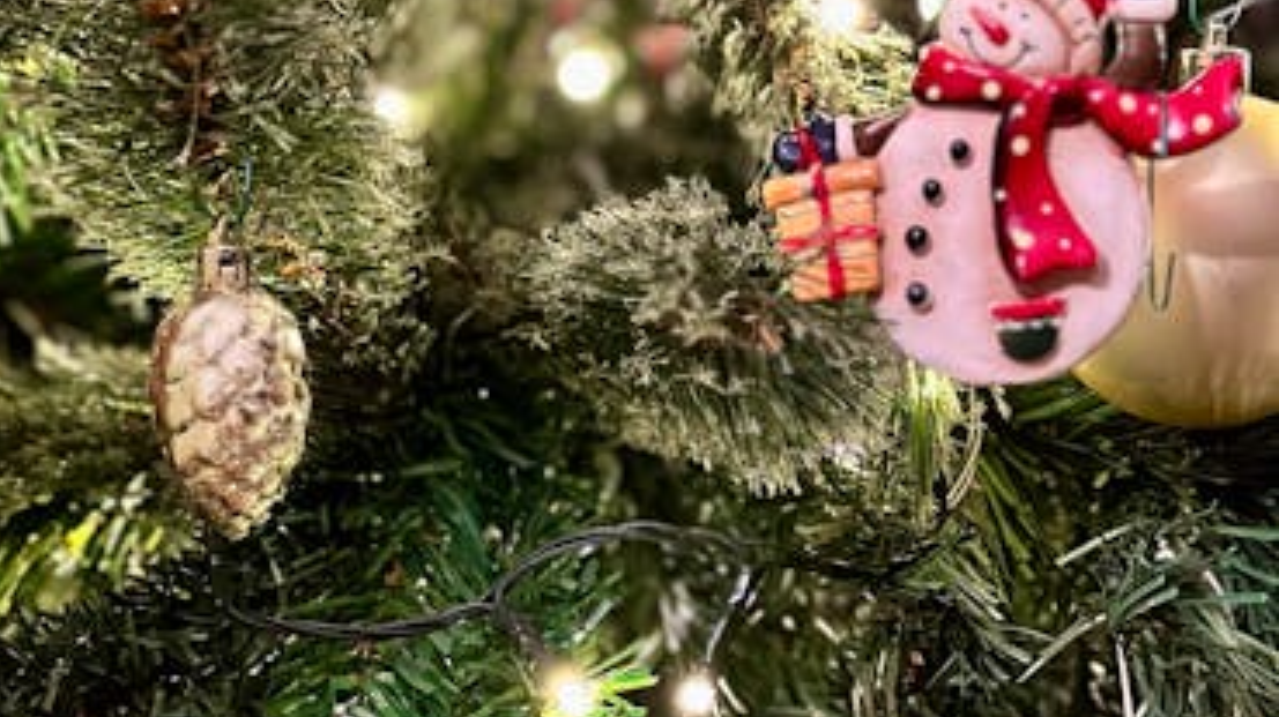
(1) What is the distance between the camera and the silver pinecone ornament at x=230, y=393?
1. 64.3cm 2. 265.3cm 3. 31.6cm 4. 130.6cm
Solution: 1
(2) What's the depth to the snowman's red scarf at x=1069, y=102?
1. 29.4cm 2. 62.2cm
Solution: 2
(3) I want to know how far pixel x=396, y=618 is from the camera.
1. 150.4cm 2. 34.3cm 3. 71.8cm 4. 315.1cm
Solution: 3
